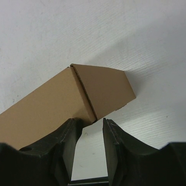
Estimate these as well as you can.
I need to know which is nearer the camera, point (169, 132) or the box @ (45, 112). The box @ (45, 112)
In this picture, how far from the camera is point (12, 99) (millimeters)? 472 millimeters
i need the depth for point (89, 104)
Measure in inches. 5.9 inches
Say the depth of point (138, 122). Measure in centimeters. 30.6 centimeters
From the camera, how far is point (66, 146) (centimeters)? 7.3 centimeters
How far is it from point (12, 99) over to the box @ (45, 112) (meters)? 0.364 meters
